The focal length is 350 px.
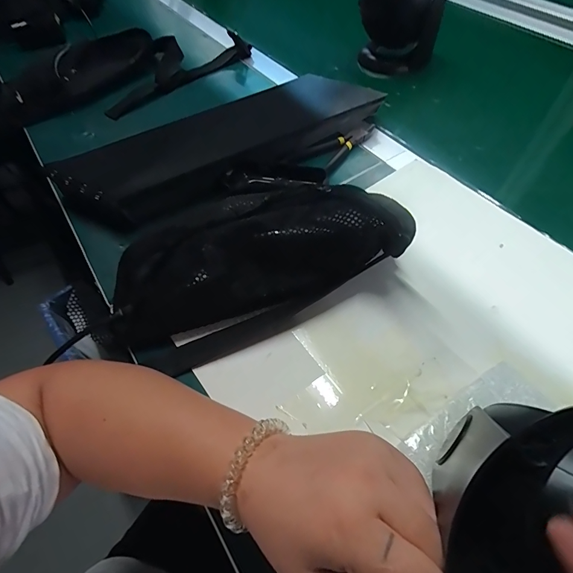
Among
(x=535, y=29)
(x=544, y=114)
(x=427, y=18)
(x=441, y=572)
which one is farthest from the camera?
(x=544, y=114)

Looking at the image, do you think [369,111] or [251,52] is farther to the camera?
[251,52]

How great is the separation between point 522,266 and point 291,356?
237 mm

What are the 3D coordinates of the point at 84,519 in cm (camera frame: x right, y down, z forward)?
(-22.9, 26.4, 40.0)

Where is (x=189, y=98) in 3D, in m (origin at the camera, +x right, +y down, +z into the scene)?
(-0.154, -0.299, 0.563)

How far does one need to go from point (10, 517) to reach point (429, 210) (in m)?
0.416

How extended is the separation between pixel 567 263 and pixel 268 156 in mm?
326

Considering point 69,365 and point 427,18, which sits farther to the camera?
point 427,18

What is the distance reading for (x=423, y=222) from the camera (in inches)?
14.61

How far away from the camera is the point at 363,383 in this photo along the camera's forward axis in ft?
0.934

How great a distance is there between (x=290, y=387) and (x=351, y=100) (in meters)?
0.354

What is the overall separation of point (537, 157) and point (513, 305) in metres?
0.567

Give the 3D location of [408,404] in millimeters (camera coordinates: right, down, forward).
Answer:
(93, 90, 270)

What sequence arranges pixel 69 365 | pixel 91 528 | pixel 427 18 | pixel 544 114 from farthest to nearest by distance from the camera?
1. pixel 544 114
2. pixel 427 18
3. pixel 91 528
4. pixel 69 365

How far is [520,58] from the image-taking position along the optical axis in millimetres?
609

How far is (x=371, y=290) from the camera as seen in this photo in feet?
1.066

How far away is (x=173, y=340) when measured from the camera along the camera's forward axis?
12.24 inches

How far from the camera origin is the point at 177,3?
5.945 feet

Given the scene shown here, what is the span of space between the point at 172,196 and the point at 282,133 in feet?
0.470

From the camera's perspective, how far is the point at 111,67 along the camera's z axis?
55.6 centimetres

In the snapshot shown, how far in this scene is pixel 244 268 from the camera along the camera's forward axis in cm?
31.5

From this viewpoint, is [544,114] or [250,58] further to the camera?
[544,114]

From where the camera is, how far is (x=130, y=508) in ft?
1.399
